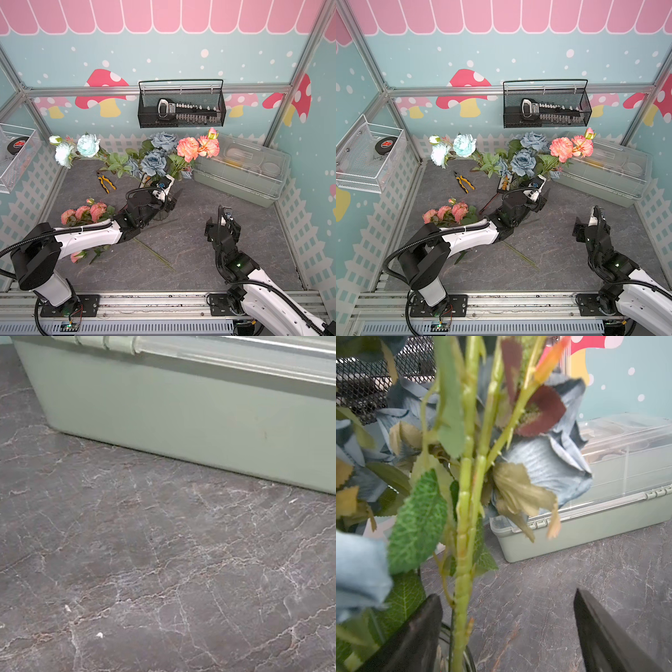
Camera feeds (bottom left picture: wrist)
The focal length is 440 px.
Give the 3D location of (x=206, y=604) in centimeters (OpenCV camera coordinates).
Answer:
(2.6, 6.3, 28.8)

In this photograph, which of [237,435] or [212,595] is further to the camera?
[237,435]

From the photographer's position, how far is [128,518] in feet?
1.125

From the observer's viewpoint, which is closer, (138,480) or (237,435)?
(237,435)

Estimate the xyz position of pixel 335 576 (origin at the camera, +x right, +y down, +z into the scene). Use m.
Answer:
(0.117, 0.047, 0.297)

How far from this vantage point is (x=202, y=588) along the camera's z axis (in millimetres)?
297

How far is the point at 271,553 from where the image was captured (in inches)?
12.34

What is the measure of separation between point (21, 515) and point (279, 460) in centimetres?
20.2

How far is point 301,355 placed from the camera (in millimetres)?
265

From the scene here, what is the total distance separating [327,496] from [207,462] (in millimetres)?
99

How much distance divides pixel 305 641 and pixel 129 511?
0.159 metres

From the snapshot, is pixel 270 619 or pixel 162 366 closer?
pixel 270 619

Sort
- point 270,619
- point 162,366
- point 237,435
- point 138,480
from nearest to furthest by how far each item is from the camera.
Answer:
point 270,619
point 162,366
point 237,435
point 138,480

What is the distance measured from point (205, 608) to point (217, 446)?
0.120 metres

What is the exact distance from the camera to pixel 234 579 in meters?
0.299

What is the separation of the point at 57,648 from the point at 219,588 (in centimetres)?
11.0

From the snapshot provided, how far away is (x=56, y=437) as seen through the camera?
1.351ft

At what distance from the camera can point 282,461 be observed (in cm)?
33.0

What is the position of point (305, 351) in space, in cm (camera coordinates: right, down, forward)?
(8.3, -8.5, 26.6)

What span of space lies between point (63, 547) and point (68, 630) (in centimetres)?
6.5

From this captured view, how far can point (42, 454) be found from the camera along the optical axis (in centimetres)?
39.8

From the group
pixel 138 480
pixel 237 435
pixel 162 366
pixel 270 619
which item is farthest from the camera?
pixel 138 480

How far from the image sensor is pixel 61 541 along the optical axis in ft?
1.085
